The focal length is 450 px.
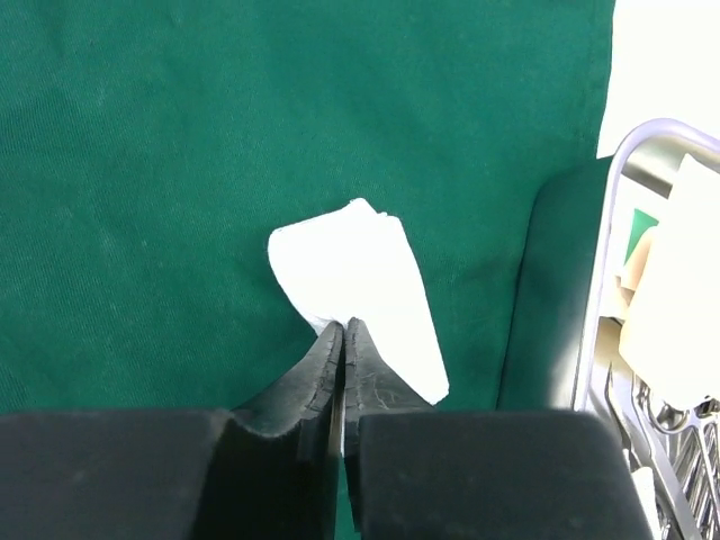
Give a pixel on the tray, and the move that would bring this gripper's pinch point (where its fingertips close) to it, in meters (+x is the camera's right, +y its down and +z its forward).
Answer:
[599, 293], offset (0.080, -0.013, -0.009)

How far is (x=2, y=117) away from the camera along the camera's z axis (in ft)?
0.428

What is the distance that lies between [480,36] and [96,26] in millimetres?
139

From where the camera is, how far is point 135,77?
141 mm

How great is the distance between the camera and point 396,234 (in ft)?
0.537

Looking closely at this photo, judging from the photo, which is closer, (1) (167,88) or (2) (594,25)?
(1) (167,88)

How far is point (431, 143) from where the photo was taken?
172 millimetres

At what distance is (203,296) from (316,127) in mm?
71

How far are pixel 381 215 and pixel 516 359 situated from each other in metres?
0.077

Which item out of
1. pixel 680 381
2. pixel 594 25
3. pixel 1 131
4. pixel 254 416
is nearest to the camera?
pixel 254 416

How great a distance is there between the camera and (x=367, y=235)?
160mm

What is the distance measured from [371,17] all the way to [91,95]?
0.329 ft

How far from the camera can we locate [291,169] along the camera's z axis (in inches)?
6.14

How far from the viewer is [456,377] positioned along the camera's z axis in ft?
0.571

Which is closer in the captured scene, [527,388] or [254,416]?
[254,416]

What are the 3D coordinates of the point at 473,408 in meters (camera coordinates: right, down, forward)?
(0.044, 0.054, 0.176)

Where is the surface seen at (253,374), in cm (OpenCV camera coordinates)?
(-3.7, 3.4, 15.1)

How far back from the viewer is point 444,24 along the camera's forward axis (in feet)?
0.570
